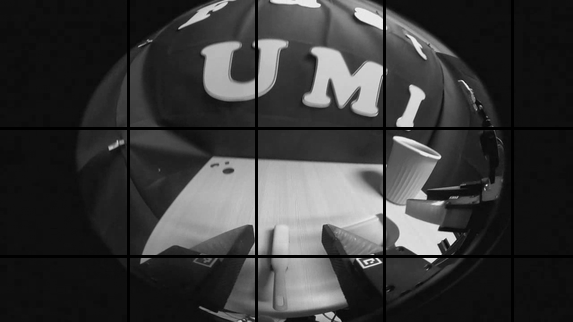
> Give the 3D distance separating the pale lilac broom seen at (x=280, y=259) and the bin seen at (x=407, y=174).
about 485 mm
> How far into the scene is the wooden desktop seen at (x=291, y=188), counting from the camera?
about 525 mm
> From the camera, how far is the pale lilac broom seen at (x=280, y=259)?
about 218 mm
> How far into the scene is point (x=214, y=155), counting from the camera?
about 671 mm
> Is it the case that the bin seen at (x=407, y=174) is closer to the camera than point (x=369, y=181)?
yes
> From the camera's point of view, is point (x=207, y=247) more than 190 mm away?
no
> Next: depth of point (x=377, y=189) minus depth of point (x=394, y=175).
about 106 mm
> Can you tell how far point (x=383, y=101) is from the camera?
about 469 mm
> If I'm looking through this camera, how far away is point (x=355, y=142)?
about 631 mm
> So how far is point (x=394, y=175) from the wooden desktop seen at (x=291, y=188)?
about 401 mm
